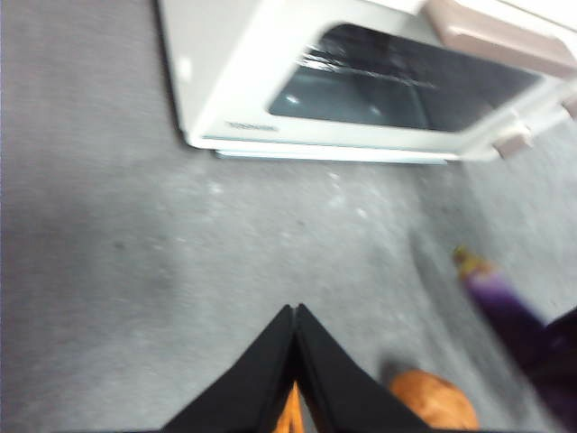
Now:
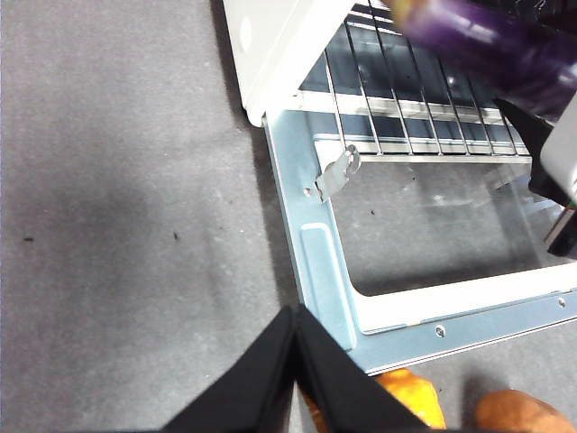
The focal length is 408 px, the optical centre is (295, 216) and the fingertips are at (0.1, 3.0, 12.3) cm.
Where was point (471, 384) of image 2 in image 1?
[384, 367]
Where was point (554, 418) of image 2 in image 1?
[448, 390]
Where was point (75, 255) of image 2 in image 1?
[22, 263]
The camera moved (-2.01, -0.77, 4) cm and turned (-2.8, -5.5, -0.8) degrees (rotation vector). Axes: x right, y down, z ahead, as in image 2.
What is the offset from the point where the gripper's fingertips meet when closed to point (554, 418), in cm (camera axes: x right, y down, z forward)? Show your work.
Same point in image 1: (448, 390)
Lens distortion: small
Corrected for the turn = (448, 390) rotated by (2.8, 5.5, 0.8) degrees = (488, 376)
Shift in x = 488 − 554 = -66 px
Pixels from centre = 488 − 295 = 193 px
Depth = (focal length × move right − pixels from centre × move ahead) / shift = (408 × (-2.01) − 193 × 4) / (-66) = (-820.08 − 772) / (-66) = -1592.08 / (-66) = 24.1 cm
Right of the camera = (x − centre x) × depth / focal length = (554 − 295) × 24.1 / 408 = 15.3 cm
Down from the camera = (y − centre y) × depth / focal length = (418 − 216) × 24.1 / 408 = 11.9 cm
From the fingertips = (right, down, depth) − fingertips = (15.3, 11.9, 24.1) − (0.1, 3.0, 12.3) = (15.2, 8.9, 11.8) cm
Between the fingers? no
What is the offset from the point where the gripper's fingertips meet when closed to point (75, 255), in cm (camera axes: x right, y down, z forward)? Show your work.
Same point in image 1: (22, 263)
Lens distortion: small
Corrected for the turn = (22, 263) rotated by (2.8, 5.5, 0.8) degrees = (76, 237)
Shift in y = 237 − 255 = -18 px
Pixels from centre = 237 − 216 = 21 px
Depth = (focal length × move down − pixels from centre × move ahead) / shift = (408 × (-0.77) − 21 × 4) / (-18) = (-314.16 − 84) / (-18) = -398.16 / (-18) = 22.1 cm
Right of the camera = (x − centre x) × depth / focal length = (75 − 295) × 22.1 / 408 = -11.9 cm
Down from the camera = (y − centre y) × depth / focal length = (255 − 216) × 22.1 / 408 = 2.1 cm
From the fingertips = (right, down, depth) − fingertips = (-11.9, 2.1, 22.1) − (0.1, 3.0, 12.3) = (-12.0, -0.9, 9.8) cm
Between the fingers? no
